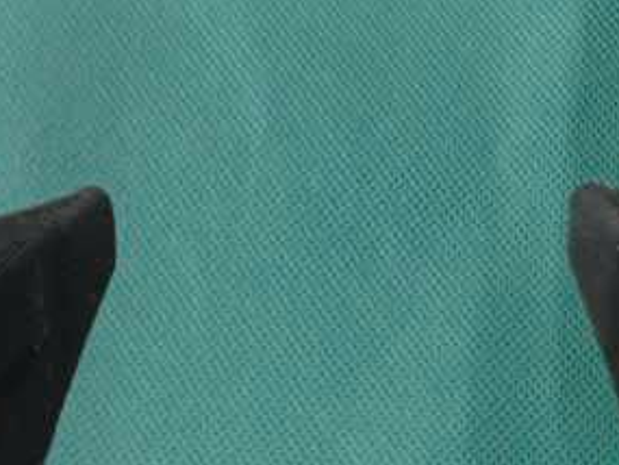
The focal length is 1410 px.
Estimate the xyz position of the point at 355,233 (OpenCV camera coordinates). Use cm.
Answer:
(0.8, 0.0, 25.0)

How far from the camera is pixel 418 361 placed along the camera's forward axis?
9.59 inches

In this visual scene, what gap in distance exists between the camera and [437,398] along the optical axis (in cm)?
24.2

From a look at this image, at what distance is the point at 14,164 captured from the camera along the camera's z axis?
252 millimetres

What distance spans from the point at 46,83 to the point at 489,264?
0.09 metres

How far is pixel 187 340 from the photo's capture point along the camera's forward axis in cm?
24.4

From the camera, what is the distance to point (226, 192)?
0.25 m

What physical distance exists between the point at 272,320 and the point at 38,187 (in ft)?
0.16

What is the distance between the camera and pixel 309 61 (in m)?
0.26

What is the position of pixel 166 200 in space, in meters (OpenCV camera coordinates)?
(-0.025, -0.006, 0.251)

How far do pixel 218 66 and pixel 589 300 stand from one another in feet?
0.40

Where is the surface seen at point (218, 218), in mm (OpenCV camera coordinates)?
(-16, -3, 250)

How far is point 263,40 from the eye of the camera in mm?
259

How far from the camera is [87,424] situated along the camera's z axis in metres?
0.24

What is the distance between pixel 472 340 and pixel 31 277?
127mm

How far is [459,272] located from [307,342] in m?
0.03

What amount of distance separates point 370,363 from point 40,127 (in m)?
0.07

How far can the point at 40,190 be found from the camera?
0.25 meters
